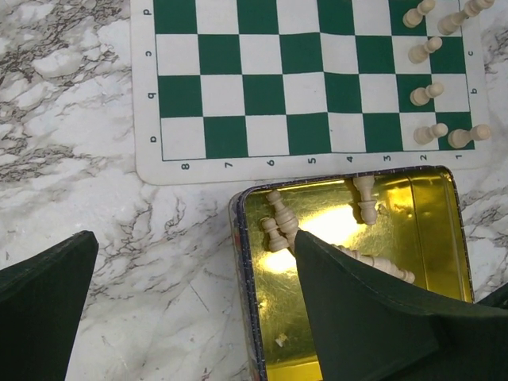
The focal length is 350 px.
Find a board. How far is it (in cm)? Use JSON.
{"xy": [276, 81], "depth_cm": 30.6}
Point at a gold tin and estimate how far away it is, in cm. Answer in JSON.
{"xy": [414, 237], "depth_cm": 30.9}
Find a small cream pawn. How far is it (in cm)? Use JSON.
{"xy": [424, 94], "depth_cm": 31.2}
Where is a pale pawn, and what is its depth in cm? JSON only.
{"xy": [421, 51], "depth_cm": 31.4}
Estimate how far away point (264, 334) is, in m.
0.29
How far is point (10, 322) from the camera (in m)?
0.08
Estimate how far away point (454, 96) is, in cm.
32.6
